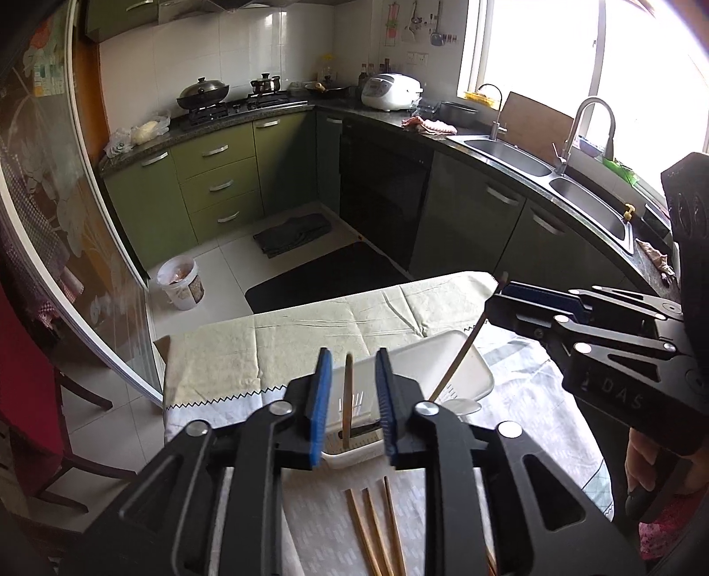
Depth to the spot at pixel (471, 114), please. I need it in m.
1.081 m
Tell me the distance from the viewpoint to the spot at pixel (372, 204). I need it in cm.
137.7 cm
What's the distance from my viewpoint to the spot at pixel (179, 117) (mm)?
1233 mm
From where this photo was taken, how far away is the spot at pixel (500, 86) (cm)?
102.0 cm
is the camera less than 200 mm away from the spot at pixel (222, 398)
no
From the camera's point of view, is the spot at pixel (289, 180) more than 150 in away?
no
